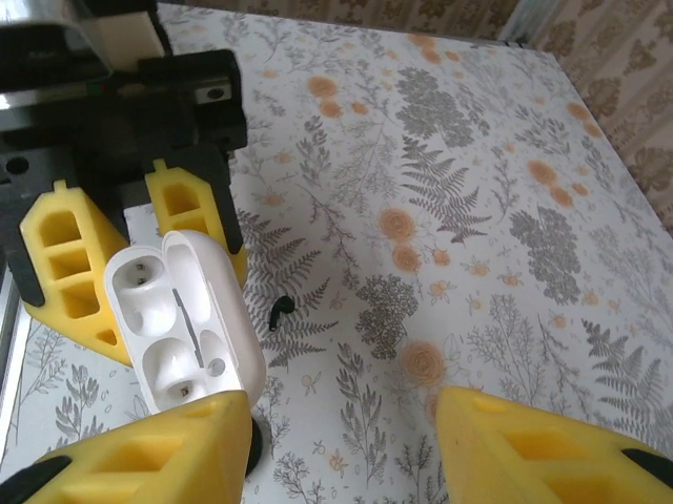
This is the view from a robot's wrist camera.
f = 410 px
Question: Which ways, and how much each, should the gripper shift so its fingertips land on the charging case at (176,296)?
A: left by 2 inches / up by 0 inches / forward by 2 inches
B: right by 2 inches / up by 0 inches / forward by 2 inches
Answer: A

